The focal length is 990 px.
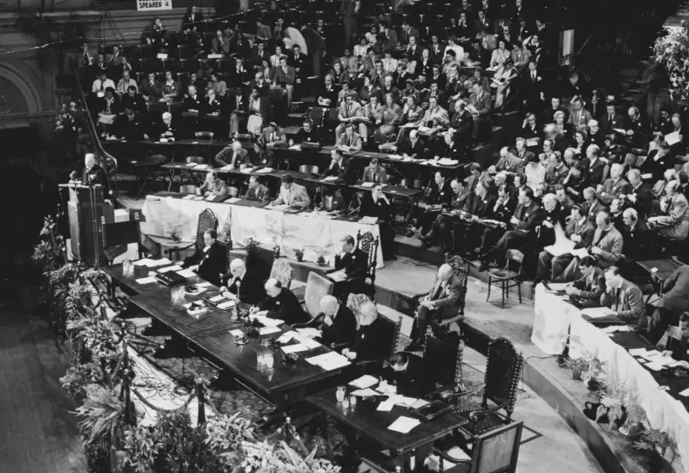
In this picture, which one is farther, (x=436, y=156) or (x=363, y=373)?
(x=436, y=156)

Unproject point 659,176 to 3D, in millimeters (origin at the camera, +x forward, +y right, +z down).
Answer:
(13664, 4306, -815)

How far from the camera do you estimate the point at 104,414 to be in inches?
303

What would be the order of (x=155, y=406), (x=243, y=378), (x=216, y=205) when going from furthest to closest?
(x=216, y=205)
(x=243, y=378)
(x=155, y=406)

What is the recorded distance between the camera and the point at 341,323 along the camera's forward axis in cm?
945

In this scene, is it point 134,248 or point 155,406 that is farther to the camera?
point 134,248

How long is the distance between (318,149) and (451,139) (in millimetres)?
2327

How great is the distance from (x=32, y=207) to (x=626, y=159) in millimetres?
10139

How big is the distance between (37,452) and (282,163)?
7.98 metres

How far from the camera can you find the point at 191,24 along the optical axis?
69.0 ft

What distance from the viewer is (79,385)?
342 inches

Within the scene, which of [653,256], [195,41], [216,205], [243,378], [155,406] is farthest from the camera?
[195,41]

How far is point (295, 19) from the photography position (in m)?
21.0

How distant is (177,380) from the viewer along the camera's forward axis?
8.96m

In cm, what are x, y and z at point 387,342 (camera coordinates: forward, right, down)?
(915, 40, 98)

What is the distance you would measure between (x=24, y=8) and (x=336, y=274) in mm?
10809

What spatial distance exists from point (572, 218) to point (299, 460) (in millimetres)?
6593

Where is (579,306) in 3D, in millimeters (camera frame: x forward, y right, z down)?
(10299, 2432, 727)

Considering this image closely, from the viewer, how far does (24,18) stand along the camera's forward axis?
19.0 m

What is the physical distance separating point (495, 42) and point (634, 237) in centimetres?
779

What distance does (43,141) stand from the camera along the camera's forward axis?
1997 centimetres

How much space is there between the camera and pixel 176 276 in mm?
11236

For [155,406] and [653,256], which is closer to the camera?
[155,406]
